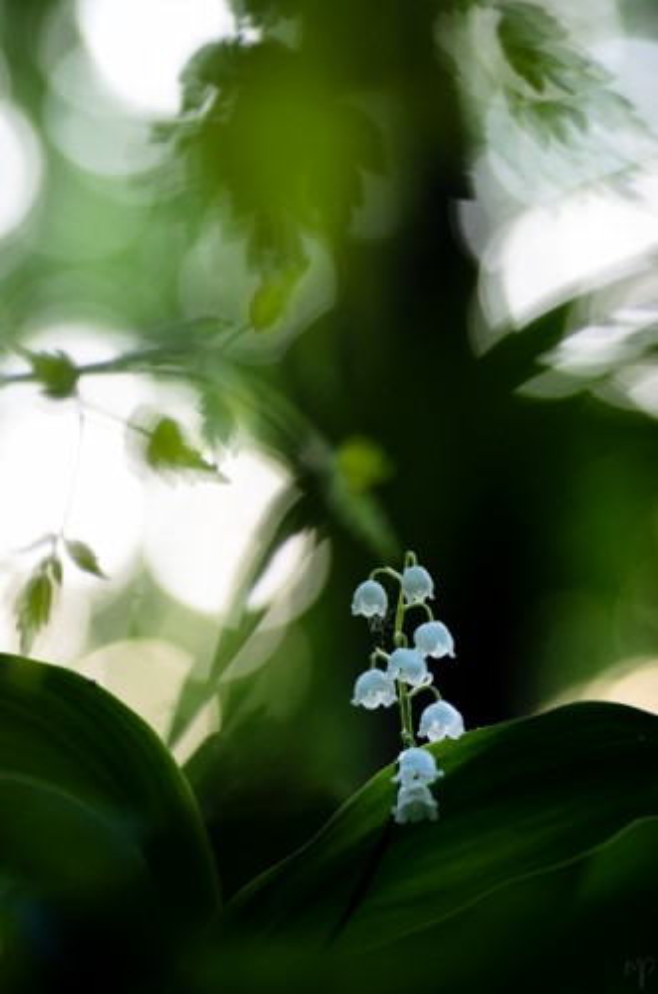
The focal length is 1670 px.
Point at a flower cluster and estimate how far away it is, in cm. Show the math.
Position in the image: (408, 682)
Opposite edges: (406, 555), (422, 820)
Apparent size = sqrt((422 - 406)^2 + (820 - 555)^2) = 265 px
Real size: about 7.3 cm
Depth = focal length * real size / apparent size = 1670 * 7.3 / 265 = 46.0 cm
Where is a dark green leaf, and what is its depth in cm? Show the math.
Position in the image: (34, 607)
Opposite edges: (22, 651), (46, 559)
Apparent size = sqrt((46 - 22)^2 + (651 - 559)^2) = 95 px
Real size: about 2.6 cm
Depth = focal length * real size / apparent size = 1670 * 2.6 / 95 = 45.7 cm
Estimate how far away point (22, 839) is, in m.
0.45
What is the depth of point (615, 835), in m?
0.43
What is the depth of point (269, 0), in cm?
47.8
